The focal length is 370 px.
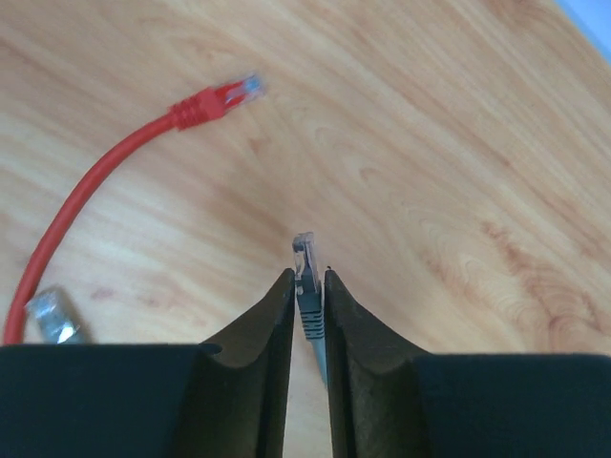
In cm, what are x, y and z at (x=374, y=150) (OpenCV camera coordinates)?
(3.3, -4.3, 19.7)

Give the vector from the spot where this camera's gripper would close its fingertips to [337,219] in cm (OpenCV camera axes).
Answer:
(1.5, -2.7, 4.7)

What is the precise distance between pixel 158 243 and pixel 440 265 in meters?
0.154

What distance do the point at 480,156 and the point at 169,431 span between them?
22.3 cm

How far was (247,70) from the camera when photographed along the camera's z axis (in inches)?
6.92

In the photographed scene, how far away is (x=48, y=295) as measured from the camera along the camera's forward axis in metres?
0.162

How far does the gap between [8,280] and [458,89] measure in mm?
241

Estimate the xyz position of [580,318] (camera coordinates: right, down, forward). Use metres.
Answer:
(0.183, 0.059, 0.250)

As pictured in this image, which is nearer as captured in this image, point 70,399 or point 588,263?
point 70,399

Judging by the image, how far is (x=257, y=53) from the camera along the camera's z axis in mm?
176

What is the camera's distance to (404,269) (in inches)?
8.27

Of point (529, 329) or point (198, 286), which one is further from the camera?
point (529, 329)

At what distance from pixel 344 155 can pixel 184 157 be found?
7.9 cm

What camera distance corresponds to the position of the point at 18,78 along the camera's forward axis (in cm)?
15.2

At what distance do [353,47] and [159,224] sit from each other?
13.0cm

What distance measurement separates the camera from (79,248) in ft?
0.543

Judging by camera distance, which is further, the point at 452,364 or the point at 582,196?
the point at 582,196

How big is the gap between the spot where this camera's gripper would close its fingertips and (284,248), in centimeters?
4.5

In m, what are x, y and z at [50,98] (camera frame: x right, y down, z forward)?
(-0.111, -0.056, 0.156)

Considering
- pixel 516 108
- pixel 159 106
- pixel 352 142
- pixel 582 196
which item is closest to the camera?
pixel 159 106

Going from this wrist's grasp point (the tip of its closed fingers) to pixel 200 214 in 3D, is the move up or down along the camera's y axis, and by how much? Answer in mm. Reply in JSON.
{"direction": "up", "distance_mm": 29}

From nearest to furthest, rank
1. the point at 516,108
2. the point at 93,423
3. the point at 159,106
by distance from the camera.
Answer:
the point at 93,423, the point at 159,106, the point at 516,108

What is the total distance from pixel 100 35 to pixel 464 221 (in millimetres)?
205

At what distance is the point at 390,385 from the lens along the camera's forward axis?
42 mm

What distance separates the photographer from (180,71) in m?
0.168

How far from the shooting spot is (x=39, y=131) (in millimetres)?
156

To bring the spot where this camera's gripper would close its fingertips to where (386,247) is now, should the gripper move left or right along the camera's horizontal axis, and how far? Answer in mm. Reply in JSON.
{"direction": "right", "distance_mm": 42}
